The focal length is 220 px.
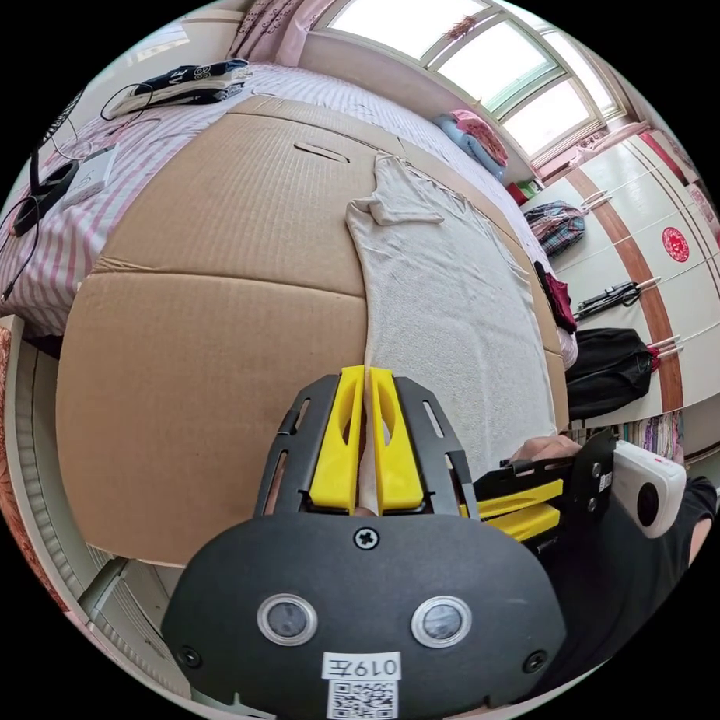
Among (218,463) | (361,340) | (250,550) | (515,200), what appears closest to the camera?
(250,550)

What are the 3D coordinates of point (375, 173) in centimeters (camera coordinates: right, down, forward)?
(3.6, -43.7, 40.8)

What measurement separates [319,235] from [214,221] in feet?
0.477

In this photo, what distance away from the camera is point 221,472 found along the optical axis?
16.0 cm

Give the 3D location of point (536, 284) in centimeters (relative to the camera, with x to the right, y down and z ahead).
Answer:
(81.9, -35.6, 79.0)

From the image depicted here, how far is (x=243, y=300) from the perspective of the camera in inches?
8.24

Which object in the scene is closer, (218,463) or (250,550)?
(250,550)

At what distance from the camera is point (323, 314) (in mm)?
249

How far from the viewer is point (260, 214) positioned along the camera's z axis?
0.806 feet

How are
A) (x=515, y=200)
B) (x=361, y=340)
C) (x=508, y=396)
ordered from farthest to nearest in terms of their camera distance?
(x=515, y=200) → (x=508, y=396) → (x=361, y=340)

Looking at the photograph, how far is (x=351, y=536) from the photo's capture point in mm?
45

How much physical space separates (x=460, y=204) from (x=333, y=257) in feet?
2.016

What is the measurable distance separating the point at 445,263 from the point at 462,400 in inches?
10.52

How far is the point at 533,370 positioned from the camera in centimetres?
49.5

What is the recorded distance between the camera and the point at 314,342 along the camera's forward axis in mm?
235

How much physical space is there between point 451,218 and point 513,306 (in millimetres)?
296

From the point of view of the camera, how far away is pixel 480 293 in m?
0.435

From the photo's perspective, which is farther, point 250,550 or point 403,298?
point 403,298

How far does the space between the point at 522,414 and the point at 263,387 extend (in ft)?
1.726

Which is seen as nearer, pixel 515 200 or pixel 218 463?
pixel 218 463

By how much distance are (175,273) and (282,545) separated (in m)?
0.270

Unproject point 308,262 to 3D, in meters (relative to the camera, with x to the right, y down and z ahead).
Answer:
(-0.065, -0.124, 0.259)

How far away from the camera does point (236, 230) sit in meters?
0.224
